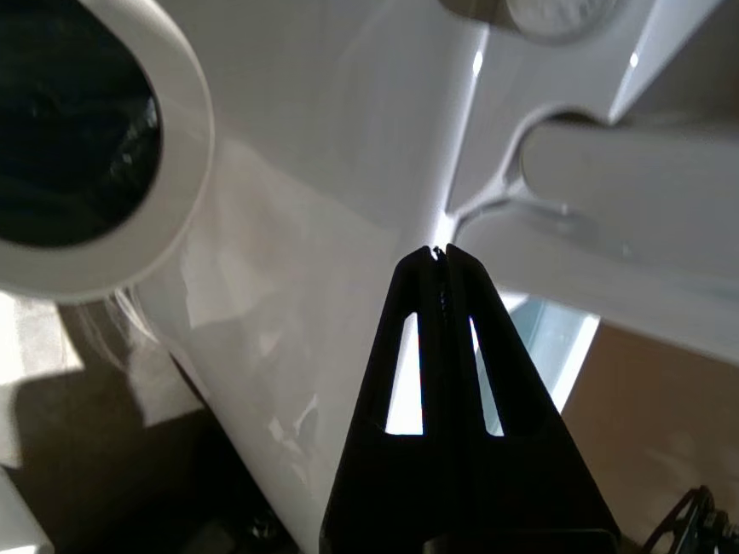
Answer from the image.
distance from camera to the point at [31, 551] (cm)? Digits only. 51
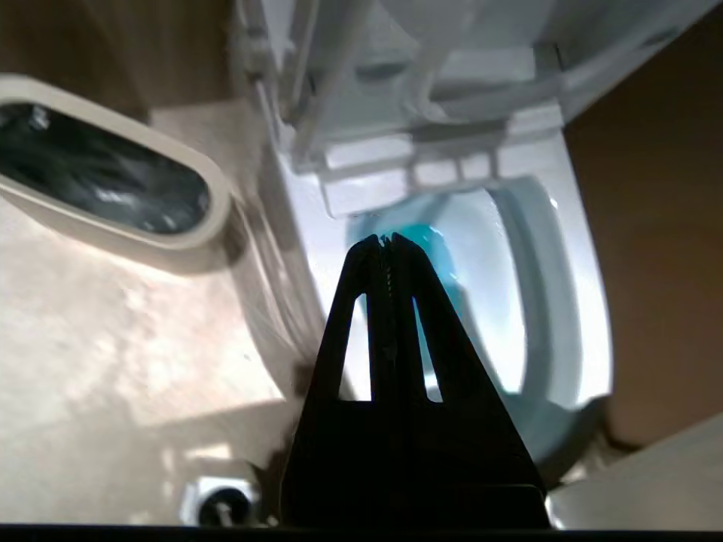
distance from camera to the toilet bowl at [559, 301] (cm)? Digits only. 67
